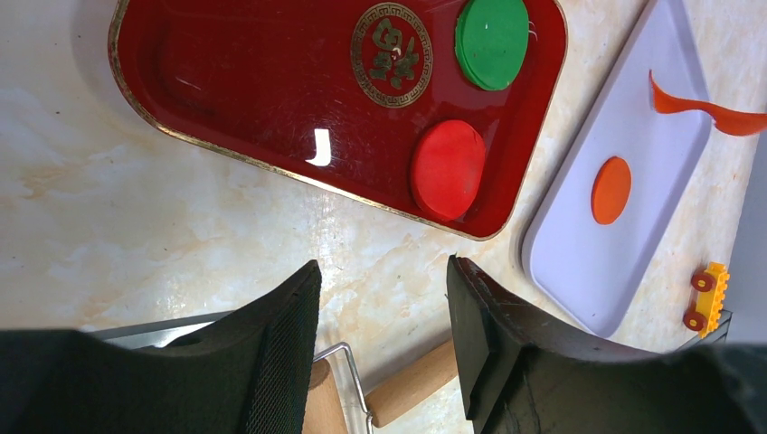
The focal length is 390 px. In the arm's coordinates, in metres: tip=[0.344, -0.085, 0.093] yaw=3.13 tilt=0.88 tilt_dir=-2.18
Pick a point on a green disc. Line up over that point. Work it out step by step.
Green disc: pixel (494, 22)
Going straight down, the gripper lands at: (310, 231)
Offset right in the picture: about 0.121 m
Offset up in the picture: about 0.122 m
Picture right, in the arm's axes = (cos(yaw), sin(yaw)) = (cos(3.13), sin(3.13)) = (-1.000, 0.012)
Picture up, in the arm's axes = (-sin(yaw), cos(yaw)) = (-0.012, -1.000)
Move = offset right * picture right + offset up * picture up = 0.121 * (-1.000, 0.012) + 0.122 * (-0.012, -1.000) = (-0.122, -0.121) m
Target = tip + move = (0.344, -0.085) + (-0.122, -0.121) = (0.222, -0.206) m
Distance to move = sqrt((-0.122)^2 + (-0.121)^2) = 0.172 m
Already lined up (within 0.02 m)? 0.172 >= 0.02, so no
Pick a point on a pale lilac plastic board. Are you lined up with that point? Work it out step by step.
Pale lilac plastic board: pixel (587, 258)
Going straight down, the gripper lands at: (310, 231)
Offset right in the picture: about 0.290 m
Offset up in the picture: about -0.063 m
Picture right, in the arm's axes = (cos(yaw), sin(yaw)) = (cos(3.13), sin(3.13)) = (-1.000, 0.012)
Picture up, in the arm's axes = (-sin(yaw), cos(yaw)) = (-0.012, -1.000)
Move = offset right * picture right + offset up * picture up = 0.290 * (-1.000, 0.012) + (-0.063) * (-0.012, -1.000) = (-0.289, 0.066) m
Target = tip + move = (0.344, -0.085) + (-0.289, 0.066) = (0.055, -0.019) m
Distance to move = sqrt((-0.289)^2 + 0.066^2) = 0.296 m
Lined up (within 0.02 m)? 0.296 >= 0.02, so no
